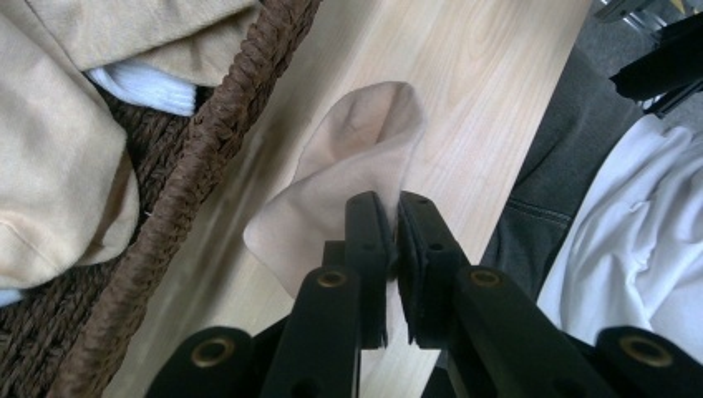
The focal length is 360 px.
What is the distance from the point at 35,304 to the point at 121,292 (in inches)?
5.08

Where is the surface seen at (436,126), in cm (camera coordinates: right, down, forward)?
(5.7, -4.8, 24.1)

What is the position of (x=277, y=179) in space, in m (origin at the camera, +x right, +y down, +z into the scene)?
(-0.043, -0.011, 0.210)

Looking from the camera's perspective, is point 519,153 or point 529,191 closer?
point 519,153

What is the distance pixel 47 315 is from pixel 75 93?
0.108 m

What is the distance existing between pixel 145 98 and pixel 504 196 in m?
0.231

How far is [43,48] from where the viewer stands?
153 millimetres

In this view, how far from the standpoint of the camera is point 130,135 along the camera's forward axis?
0.183 metres

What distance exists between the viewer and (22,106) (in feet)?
0.477

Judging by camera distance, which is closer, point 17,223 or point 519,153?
point 17,223

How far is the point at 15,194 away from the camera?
0.481 feet

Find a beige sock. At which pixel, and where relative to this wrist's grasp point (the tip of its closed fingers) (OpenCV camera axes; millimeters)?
(349,178), offset (-11, -15, 11)

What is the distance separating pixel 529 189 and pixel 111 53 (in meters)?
0.360

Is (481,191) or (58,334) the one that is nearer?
(58,334)

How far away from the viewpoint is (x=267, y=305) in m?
0.210

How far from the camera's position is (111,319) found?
8.9cm

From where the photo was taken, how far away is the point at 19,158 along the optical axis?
0.144 metres

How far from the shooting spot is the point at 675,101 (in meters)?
1.108
